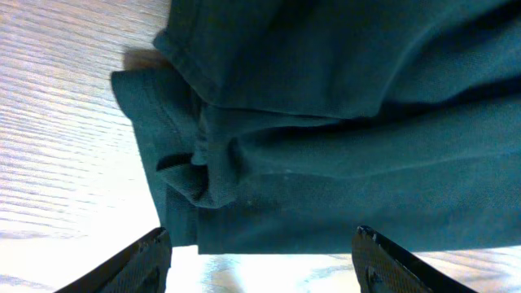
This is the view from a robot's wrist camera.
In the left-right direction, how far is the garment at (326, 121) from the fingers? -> 32 millimetres right to line up with the garment.
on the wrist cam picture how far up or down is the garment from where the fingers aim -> 27 millimetres up in the tool frame.
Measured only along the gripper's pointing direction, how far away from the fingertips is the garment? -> About 50 millimetres along the axis.
